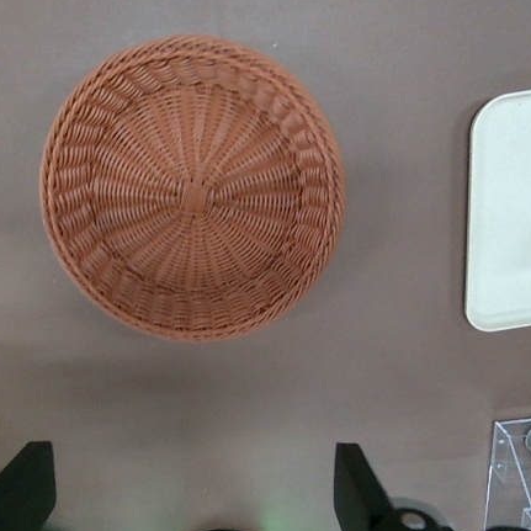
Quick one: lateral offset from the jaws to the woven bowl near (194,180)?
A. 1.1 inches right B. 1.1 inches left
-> B. 1.1 inches left
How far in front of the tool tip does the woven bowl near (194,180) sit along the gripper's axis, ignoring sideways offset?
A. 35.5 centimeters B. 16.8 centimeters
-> A. 35.5 centimeters
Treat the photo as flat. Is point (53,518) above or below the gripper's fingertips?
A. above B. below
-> B. below
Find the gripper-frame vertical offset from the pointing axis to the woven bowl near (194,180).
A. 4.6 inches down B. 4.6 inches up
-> B. 4.6 inches up
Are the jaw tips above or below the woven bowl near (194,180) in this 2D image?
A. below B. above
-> A. below
